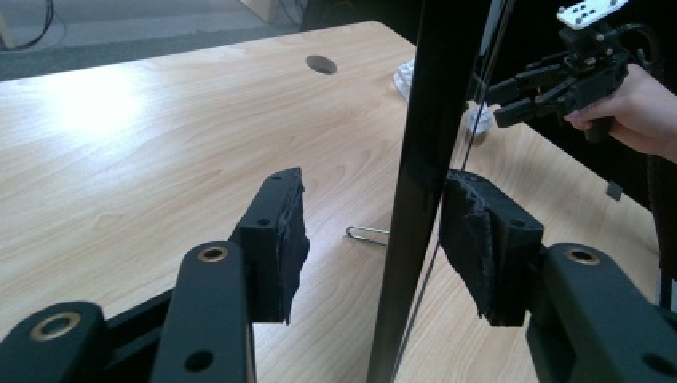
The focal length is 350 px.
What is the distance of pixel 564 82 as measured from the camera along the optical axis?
38.0 cm

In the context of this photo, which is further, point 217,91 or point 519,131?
point 519,131

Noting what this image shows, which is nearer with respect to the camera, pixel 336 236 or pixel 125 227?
pixel 125 227

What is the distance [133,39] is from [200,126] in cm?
145.2

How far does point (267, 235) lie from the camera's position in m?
0.076

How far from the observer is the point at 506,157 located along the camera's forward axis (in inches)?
19.70

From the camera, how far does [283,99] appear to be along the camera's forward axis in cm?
42.9

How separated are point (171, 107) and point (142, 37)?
1.437 meters

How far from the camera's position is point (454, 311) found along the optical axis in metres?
0.306

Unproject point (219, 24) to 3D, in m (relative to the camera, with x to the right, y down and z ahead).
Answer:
(-0.602, -0.847, 1.749)

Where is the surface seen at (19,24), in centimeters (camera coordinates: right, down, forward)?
(-115.3, -60.5, 125.2)

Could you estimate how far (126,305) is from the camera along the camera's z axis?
0.757 feet

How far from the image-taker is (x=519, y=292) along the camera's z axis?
0.077m

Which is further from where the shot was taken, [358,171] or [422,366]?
[358,171]

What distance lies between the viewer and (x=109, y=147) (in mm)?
307

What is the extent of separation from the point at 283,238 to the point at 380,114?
417 mm

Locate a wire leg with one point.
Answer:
(368, 233)

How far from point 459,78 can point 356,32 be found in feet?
2.010
